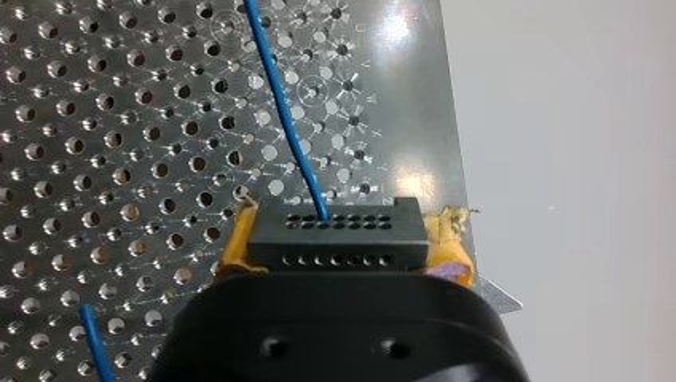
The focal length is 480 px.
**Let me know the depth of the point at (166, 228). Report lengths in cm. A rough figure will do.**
27

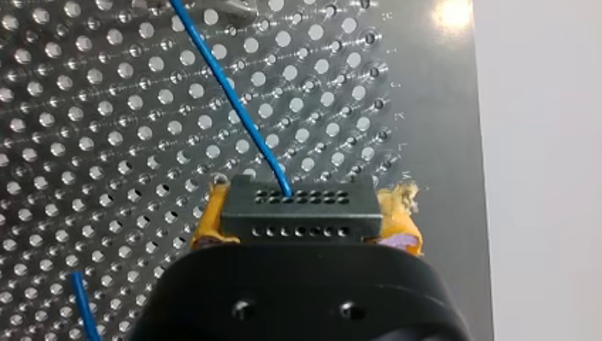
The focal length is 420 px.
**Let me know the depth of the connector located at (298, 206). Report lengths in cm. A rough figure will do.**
12

